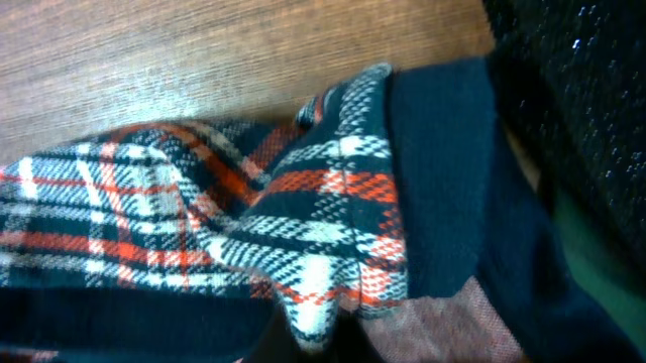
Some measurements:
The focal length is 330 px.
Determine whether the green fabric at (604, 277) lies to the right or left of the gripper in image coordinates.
right

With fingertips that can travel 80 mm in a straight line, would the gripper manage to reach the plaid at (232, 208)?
yes

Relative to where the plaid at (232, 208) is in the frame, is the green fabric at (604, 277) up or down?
down

